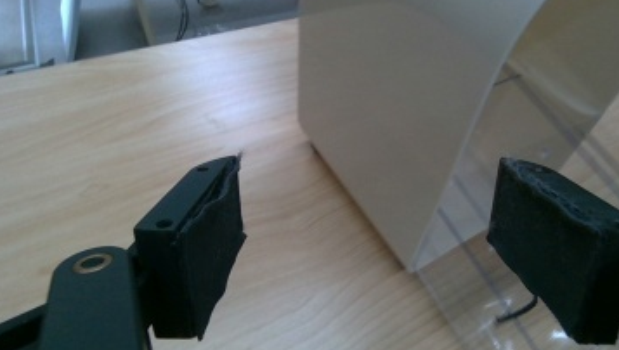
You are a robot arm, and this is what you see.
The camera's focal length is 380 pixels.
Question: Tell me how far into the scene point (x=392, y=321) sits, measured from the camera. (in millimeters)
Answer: Estimated at 232 mm.

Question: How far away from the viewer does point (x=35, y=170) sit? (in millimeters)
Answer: Its depth is about 307 mm.

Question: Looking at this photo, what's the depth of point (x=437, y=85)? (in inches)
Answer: Point (x=437, y=85) sits about 6.4 in away.

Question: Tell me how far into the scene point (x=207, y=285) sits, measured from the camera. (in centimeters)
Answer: About 8.2 cm.

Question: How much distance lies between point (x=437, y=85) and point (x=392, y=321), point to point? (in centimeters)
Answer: Looks like 14.9 cm.

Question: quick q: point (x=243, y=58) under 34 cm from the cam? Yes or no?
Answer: no

